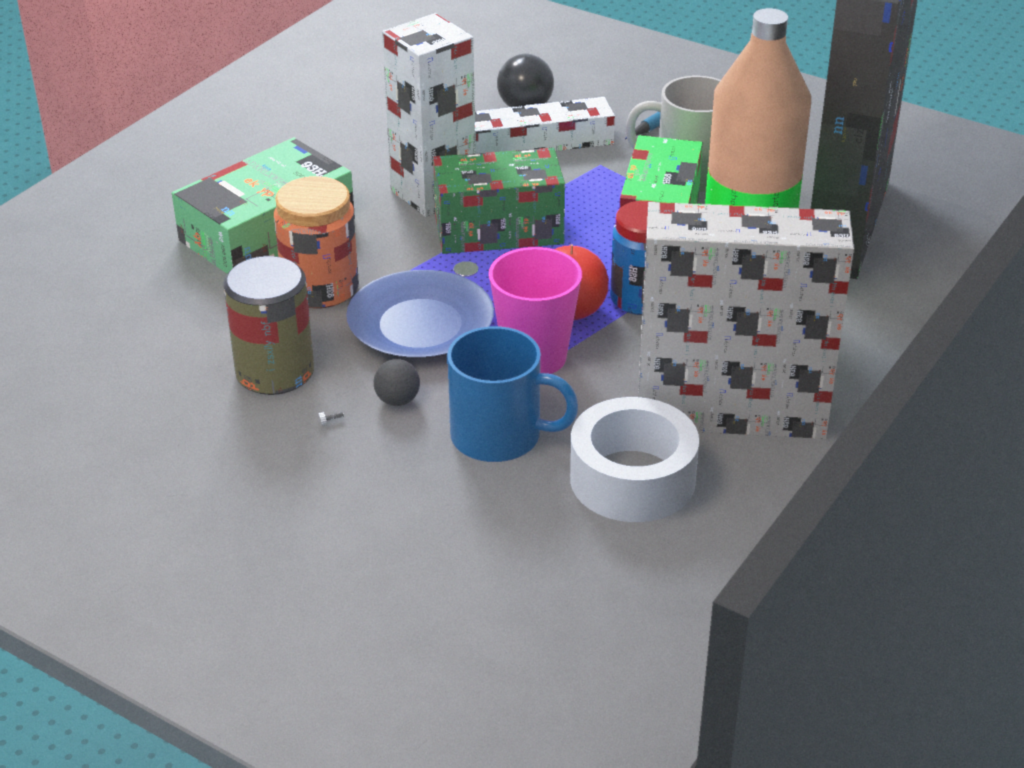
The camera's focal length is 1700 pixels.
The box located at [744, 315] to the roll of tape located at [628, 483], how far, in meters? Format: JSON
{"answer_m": 0.18}
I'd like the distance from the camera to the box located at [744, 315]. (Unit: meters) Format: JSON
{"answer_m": 1.45}
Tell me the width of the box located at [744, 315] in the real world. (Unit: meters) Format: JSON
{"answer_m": 0.17}
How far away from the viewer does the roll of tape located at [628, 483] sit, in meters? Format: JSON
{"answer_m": 1.42}
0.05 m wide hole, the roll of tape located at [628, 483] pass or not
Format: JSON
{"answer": false}
